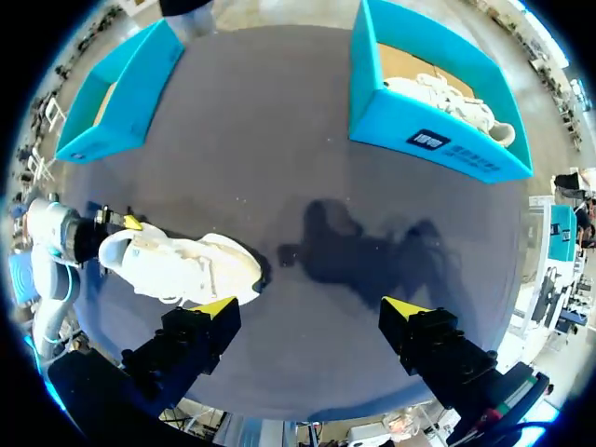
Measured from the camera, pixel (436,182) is 0.301m away.
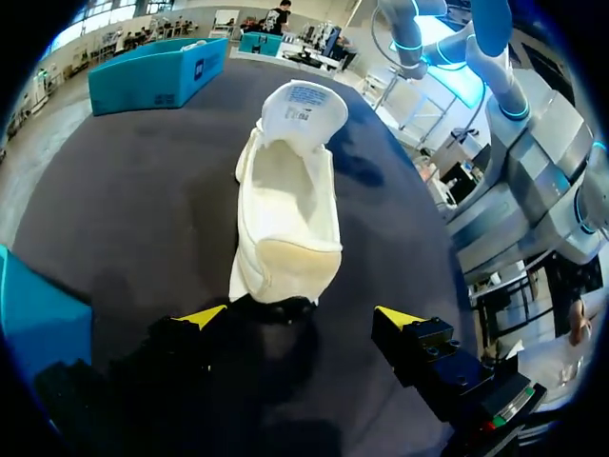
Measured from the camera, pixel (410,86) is 2.469m away.
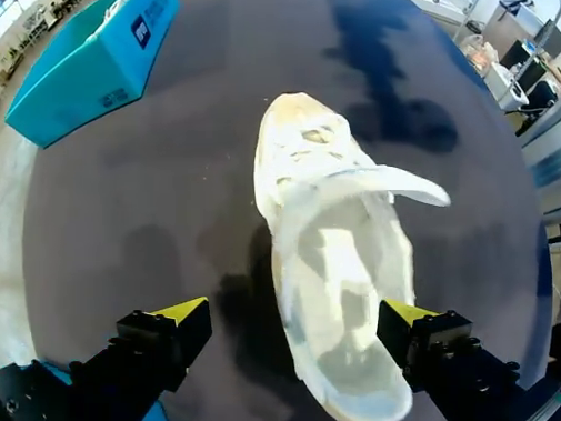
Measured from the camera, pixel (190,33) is 0.330m away.
